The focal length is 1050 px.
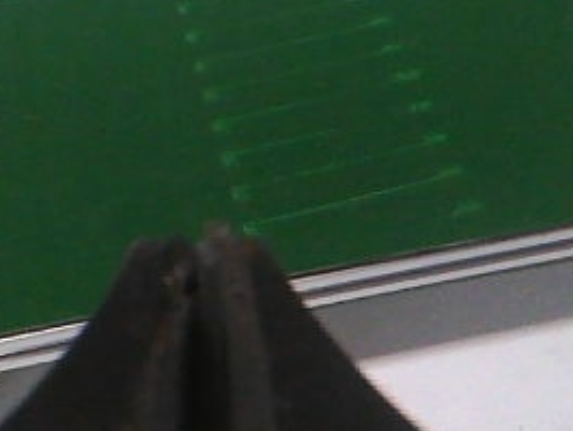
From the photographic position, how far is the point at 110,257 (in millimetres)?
348

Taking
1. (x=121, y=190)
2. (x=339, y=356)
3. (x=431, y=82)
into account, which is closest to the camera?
(x=339, y=356)

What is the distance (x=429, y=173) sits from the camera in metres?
0.372

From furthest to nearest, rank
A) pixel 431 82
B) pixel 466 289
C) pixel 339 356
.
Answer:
1. pixel 466 289
2. pixel 431 82
3. pixel 339 356

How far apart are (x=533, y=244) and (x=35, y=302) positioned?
0.165 m

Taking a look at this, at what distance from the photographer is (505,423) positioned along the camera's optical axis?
40.1 cm

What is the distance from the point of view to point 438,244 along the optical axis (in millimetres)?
357

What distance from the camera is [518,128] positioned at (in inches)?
15.15

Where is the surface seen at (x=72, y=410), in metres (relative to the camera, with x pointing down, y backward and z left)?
(0.014, -0.080, 0.016)

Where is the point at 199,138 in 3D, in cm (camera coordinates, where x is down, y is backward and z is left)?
(-2.7, -37.5, 3.1)

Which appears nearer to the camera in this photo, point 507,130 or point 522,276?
point 507,130

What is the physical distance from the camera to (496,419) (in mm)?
402

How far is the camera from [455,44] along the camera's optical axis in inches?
15.96

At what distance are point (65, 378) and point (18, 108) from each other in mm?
306

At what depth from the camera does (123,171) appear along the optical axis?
0.366m

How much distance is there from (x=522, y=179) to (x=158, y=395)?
30.5cm

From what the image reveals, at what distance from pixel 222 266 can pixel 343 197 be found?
0.860 feet

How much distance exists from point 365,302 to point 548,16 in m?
0.132

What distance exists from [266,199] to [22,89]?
101 mm

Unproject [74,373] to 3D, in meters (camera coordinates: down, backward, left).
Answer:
(0.013, -0.086, 0.017)

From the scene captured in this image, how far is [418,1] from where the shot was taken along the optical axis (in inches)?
16.38

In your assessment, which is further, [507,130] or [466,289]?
[466,289]
